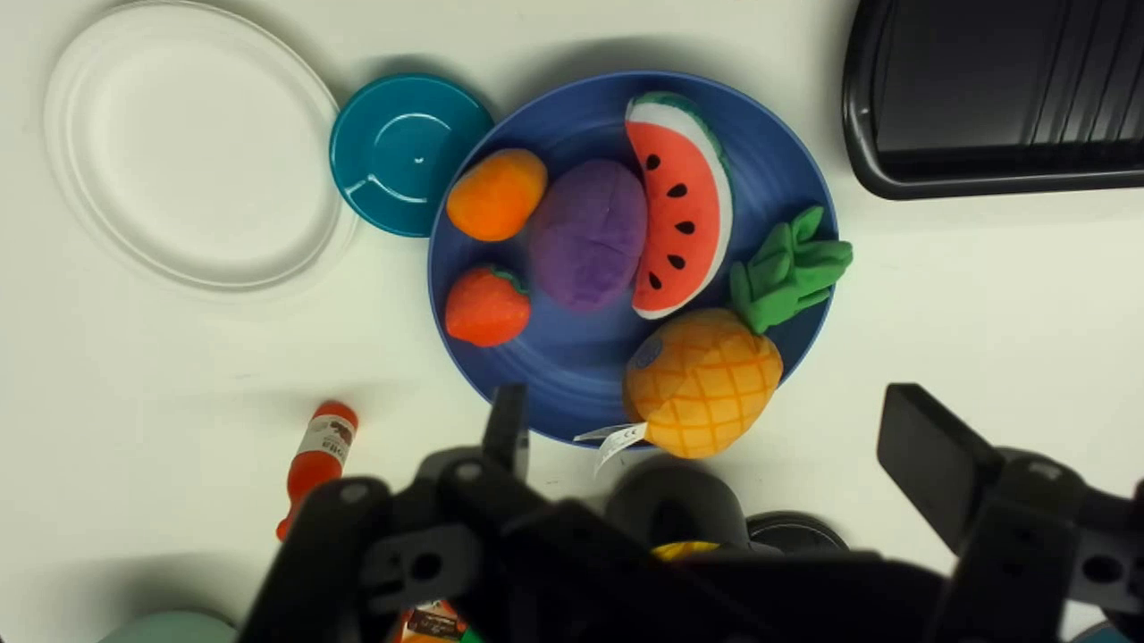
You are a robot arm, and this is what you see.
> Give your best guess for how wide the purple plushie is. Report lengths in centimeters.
A gripper closing on the purple plushie needs an opening of about 6.4 cm.
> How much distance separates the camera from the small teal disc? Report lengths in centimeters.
The photo places the small teal disc at a depth of 39.0 cm.
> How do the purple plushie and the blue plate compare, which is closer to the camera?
Of the purple plushie and the blue plate, the shallower in depth is the purple plushie.
